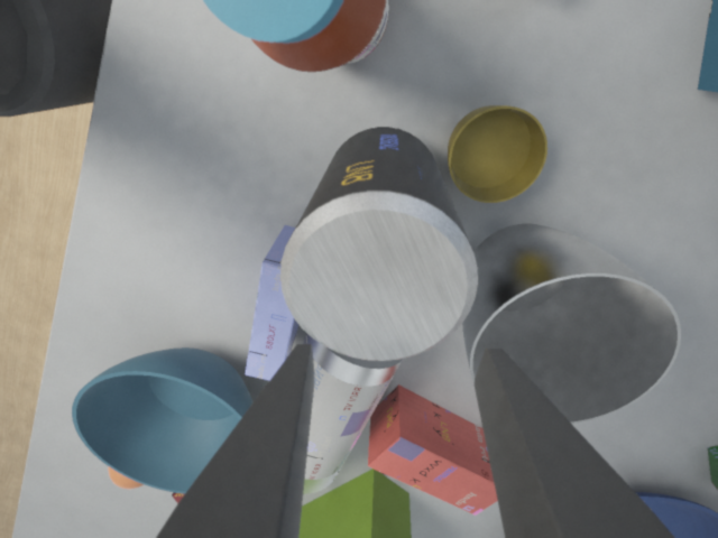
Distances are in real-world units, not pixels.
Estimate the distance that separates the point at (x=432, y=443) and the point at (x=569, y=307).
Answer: ~14 centimetres
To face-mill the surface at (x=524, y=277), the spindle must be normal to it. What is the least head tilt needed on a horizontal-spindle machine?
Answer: ~1°
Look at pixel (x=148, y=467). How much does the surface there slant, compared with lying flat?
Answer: ~74°
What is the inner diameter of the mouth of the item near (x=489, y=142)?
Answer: ~5 centimetres
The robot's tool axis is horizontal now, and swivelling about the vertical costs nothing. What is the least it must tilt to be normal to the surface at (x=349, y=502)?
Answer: ~0°
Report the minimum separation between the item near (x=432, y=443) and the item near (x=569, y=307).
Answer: ~9 centimetres
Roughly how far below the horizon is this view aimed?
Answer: ~60°
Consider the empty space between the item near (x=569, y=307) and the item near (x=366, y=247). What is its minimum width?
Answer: ~3 centimetres
